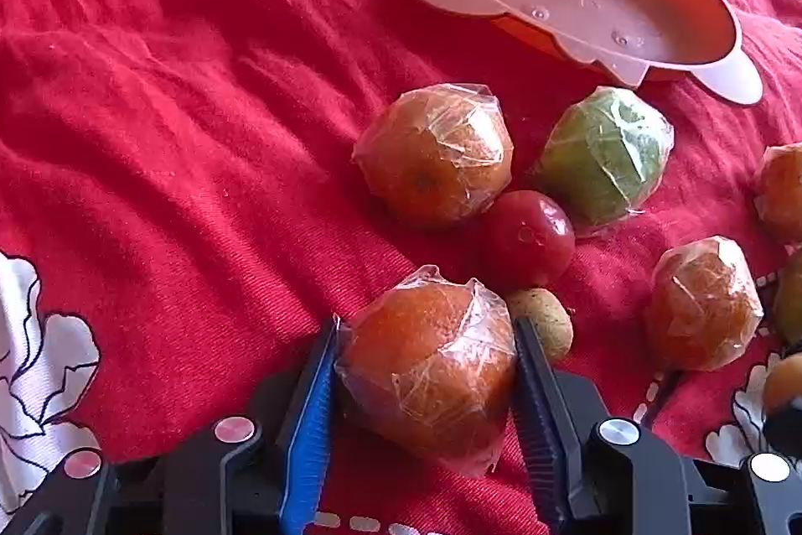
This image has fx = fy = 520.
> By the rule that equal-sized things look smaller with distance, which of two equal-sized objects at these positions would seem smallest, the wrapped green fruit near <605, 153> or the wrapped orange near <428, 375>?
the wrapped green fruit
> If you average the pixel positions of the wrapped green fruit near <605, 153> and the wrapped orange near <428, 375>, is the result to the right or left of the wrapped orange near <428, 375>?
right
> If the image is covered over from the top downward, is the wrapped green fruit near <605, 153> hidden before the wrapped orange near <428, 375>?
yes
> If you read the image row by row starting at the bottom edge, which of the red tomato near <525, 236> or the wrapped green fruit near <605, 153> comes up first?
the red tomato
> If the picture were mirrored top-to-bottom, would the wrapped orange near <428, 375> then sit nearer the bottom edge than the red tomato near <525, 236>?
no
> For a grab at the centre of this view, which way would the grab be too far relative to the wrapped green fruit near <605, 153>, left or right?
left
